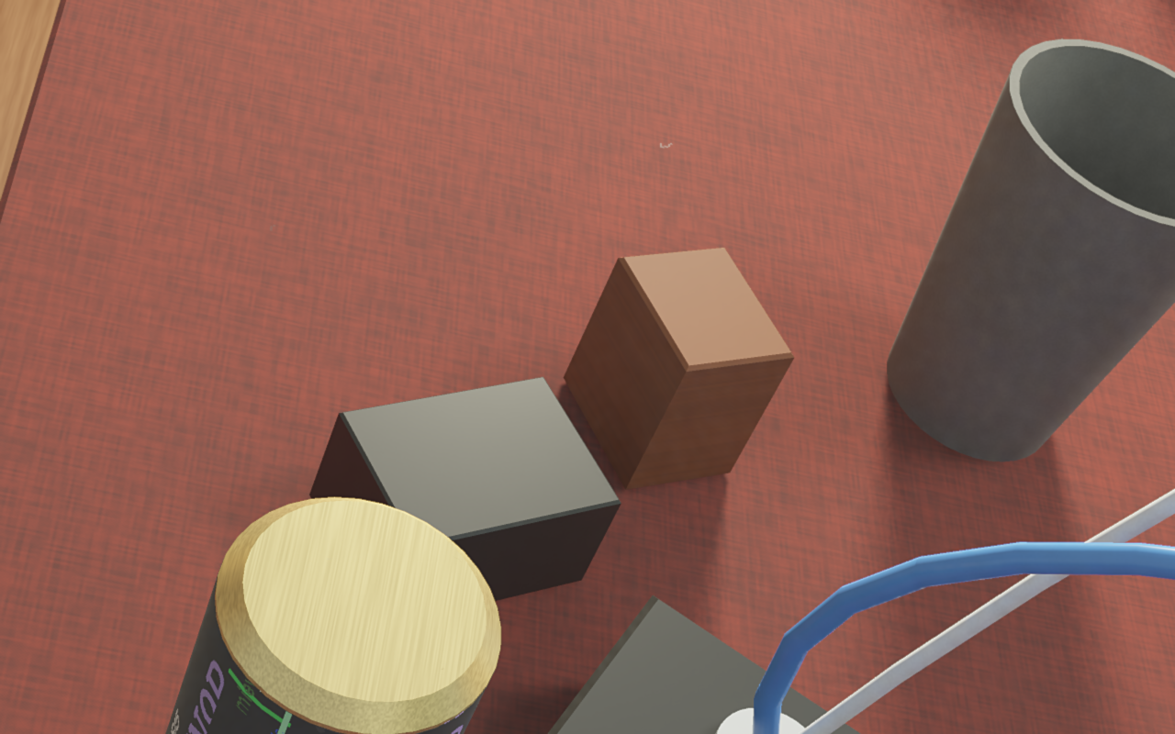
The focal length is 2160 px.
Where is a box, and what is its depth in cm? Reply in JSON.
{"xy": [481, 479], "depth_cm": 55.5}
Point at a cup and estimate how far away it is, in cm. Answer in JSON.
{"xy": [1045, 252], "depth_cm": 61.3}
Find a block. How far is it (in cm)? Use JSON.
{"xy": [676, 366], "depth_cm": 58.8}
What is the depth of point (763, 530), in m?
0.626
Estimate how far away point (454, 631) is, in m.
0.390
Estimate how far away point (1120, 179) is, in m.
0.671
